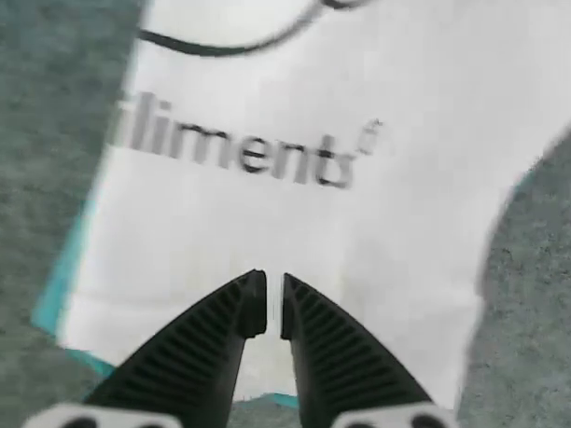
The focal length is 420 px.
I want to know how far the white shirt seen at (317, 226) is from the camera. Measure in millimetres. 191
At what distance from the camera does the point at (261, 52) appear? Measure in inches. 7.1
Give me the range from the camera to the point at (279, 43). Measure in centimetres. 18.0
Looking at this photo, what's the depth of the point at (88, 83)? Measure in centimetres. 17.6
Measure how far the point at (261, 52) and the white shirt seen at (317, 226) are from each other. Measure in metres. 0.079
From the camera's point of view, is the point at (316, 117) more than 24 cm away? no
